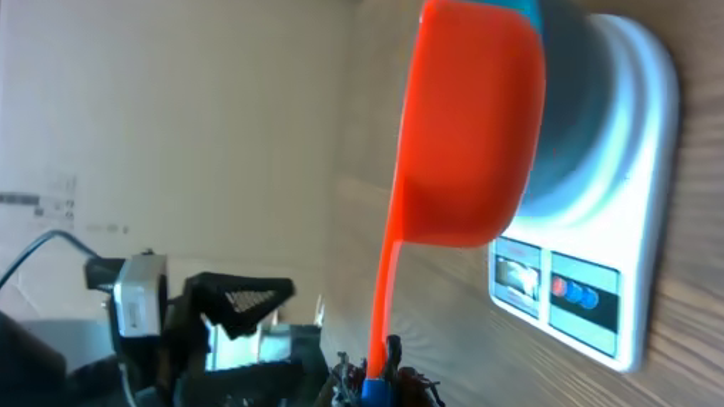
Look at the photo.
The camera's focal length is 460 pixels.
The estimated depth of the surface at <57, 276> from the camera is 0.921 m.
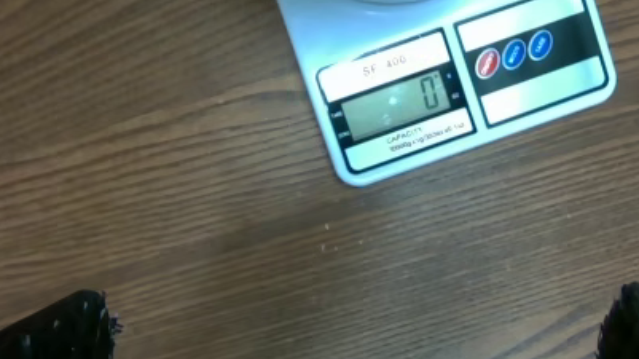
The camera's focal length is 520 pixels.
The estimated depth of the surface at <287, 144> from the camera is 0.278 m.
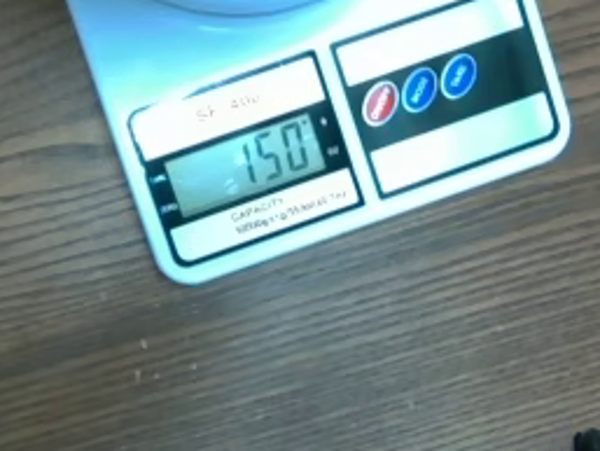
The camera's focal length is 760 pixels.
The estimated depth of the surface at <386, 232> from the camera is 0.283 m.
